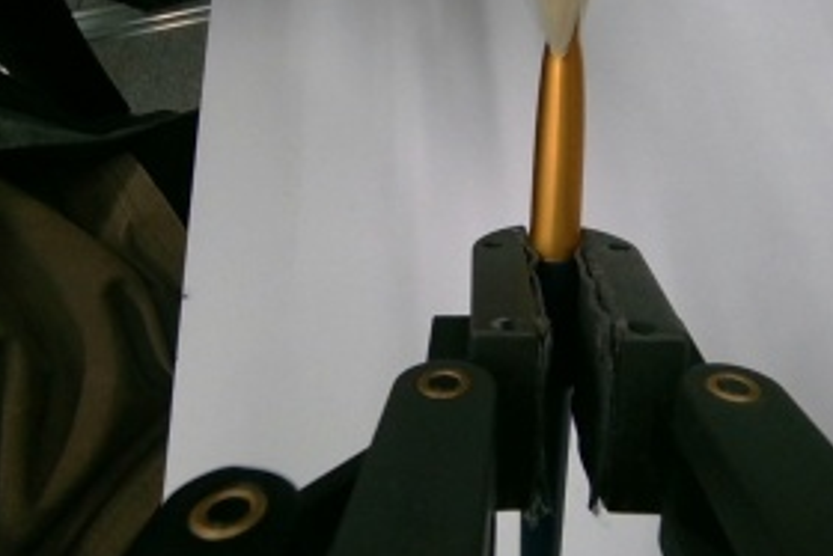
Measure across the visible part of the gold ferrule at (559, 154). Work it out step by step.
Real span ≈ 2.9 cm
Edges: (553, 260), (565, 52)
Span in the image = √((565 − 553)² + (260 − 52)²) = 208 px
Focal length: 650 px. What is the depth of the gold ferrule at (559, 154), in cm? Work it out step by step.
Depth = focal length × real span / span in the image = 650 × 2.9 / 208 = 9.1 cm
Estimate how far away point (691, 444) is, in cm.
6.5
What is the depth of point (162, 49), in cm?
115.1
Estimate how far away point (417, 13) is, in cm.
31.2
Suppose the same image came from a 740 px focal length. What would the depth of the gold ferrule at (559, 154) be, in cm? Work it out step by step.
Depth = focal length × real span / span in the image = 740 × 2.9 / 208 = 10.3 cm
